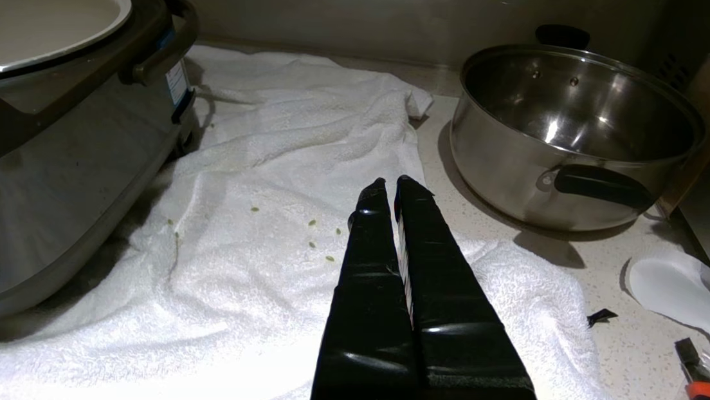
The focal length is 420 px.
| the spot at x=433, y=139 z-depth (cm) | 56 |
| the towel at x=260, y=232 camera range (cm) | 41 |
